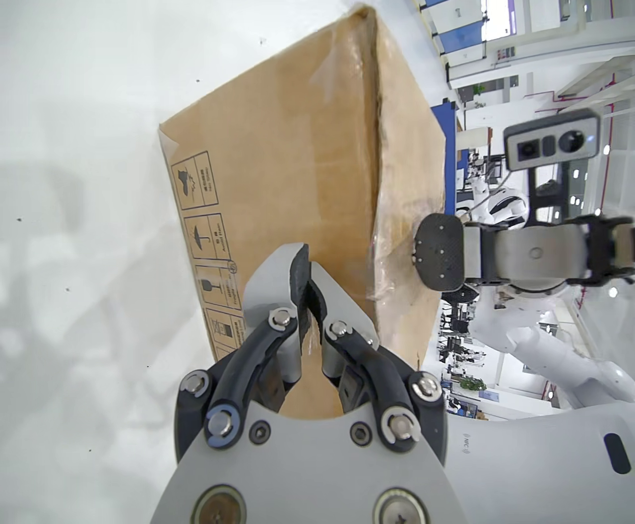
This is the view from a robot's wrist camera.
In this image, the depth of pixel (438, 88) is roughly 502 cm.
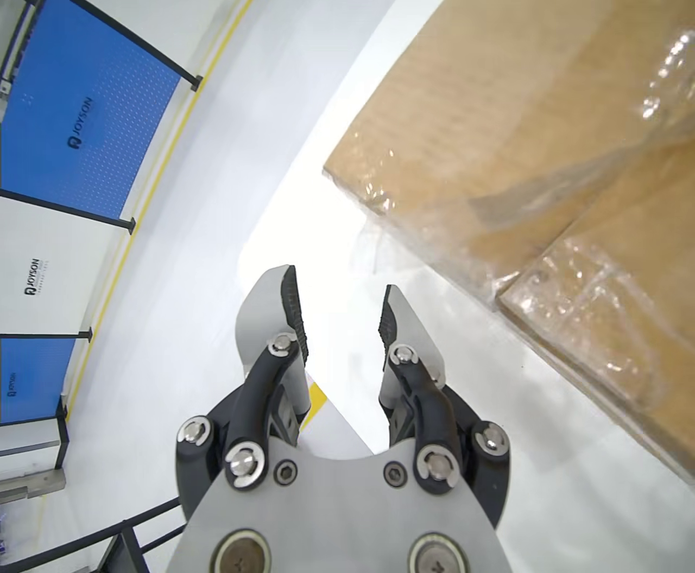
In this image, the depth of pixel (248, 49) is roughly 177 cm.
